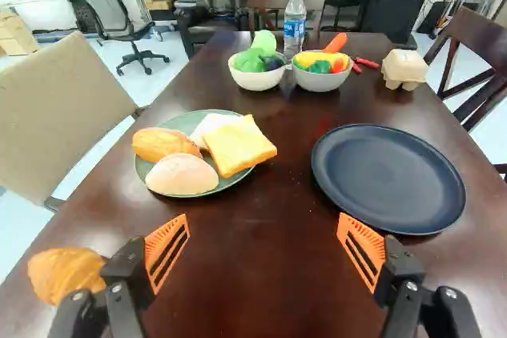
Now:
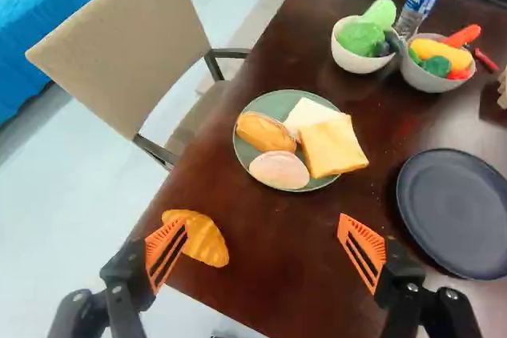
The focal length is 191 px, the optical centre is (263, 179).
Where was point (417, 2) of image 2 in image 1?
[290, 28]
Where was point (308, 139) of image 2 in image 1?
[211, 141]
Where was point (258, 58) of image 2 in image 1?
[168, 96]
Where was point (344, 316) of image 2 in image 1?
[285, 334]
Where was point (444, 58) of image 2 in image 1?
[323, 60]
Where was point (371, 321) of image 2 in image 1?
[323, 329]
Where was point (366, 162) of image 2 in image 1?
[274, 149]
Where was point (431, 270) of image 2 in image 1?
hidden
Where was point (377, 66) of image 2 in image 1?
[274, 80]
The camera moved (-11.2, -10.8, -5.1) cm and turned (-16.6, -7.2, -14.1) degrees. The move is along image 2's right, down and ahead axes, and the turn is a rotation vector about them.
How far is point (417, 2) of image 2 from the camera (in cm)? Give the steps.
In image 1: (290, 28)
Lens distortion: too large to triangulate
Estimated depth ≈ 44.7 cm
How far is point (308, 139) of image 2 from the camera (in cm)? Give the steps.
In image 1: (211, 141)
Lens distortion: small
Corrected for the turn = (211, 141) rotated by (16.6, 7.2, 14.1) degrees = (250, 70)
Shift in y = 70 − 139 = -69 px
Pixels from centre = 70 − 179 = -109 px
Depth = (focal length × move down − pixels from centre × move ahead) ÷ shift = (191 × (-10.8) − (-109) × (-5.1)) ÷ (-69) = (-2062.8 − 555.9) ÷ (-69) = -2618.7 ÷ (-69) = 38.0 cm
